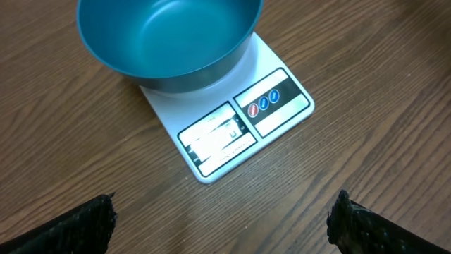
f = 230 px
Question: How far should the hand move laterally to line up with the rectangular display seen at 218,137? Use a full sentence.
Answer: In the left-right direction, the rectangular display seen at 218,137 is displaced from the claw by 0.3in left.

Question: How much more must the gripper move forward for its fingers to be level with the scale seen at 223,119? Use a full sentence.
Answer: The approach-axis offset between the TCP and the scale is 6.2in.

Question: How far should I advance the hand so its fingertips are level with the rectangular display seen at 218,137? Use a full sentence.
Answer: In the gripper's forward direction, the gap from the tips to the rectangular display seen at 218,137 measures 5.7in.

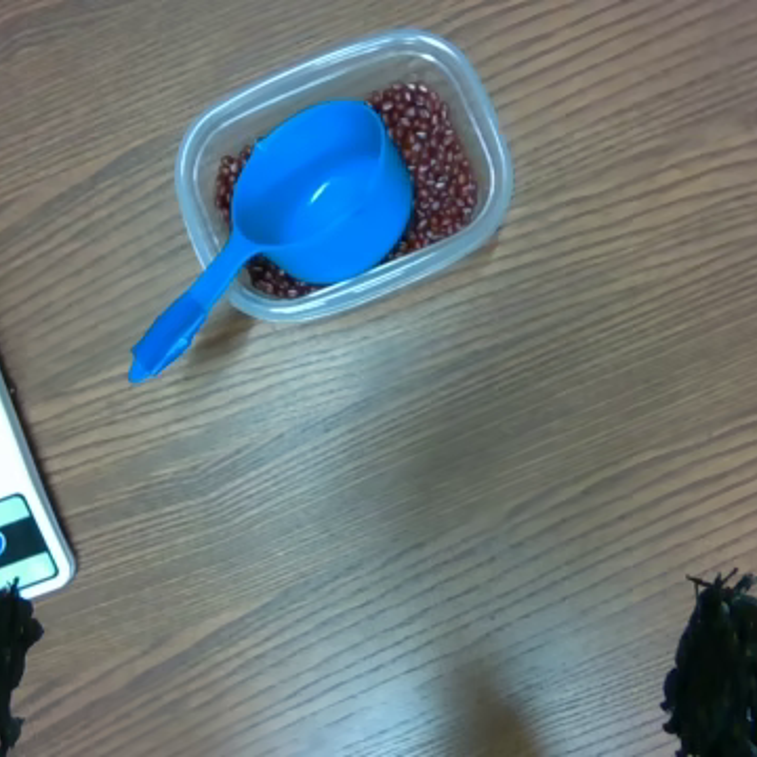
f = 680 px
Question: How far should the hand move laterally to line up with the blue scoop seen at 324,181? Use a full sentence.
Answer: In the left-right direction, the blue scoop seen at 324,181 is displaced from the claw by 0.7in left.

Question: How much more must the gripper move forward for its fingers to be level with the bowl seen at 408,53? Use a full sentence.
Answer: The approach-axis offset between the TCP and the bowl seen at 408,53 is 11.9in.

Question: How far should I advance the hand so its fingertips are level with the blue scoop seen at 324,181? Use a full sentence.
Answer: In the gripper's forward direction, the gap from the tips to the blue scoop seen at 324,181 measures 11.0in.

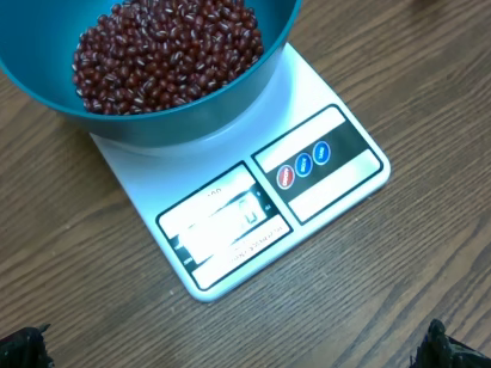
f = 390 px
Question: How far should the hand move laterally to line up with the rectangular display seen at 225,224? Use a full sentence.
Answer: In the left-right direction, the rectangular display seen at 225,224 is displaced from the claw by 0.3in left.

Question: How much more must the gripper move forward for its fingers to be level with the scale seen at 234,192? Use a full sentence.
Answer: The approach-axis offset between the TCP and the scale is 6.2in.

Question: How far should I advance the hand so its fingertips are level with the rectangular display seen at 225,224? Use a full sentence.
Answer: In the gripper's forward direction, the gap from the tips to the rectangular display seen at 225,224 measures 5.7in.

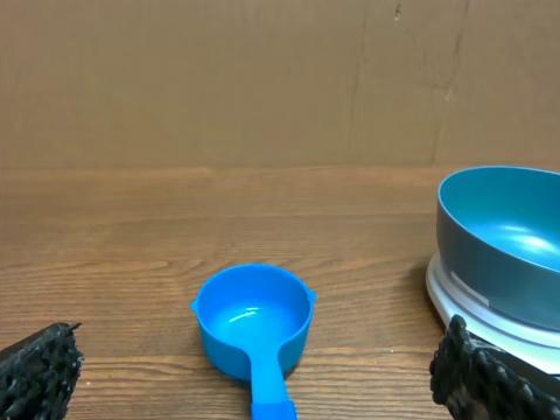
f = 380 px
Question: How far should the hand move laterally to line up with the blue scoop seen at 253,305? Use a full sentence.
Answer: In the left-right direction, the blue scoop seen at 253,305 is displaced from the claw by 0.3in left.

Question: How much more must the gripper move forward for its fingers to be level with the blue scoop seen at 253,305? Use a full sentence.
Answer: The approach-axis offset between the TCP and the blue scoop seen at 253,305 is 7.5in.

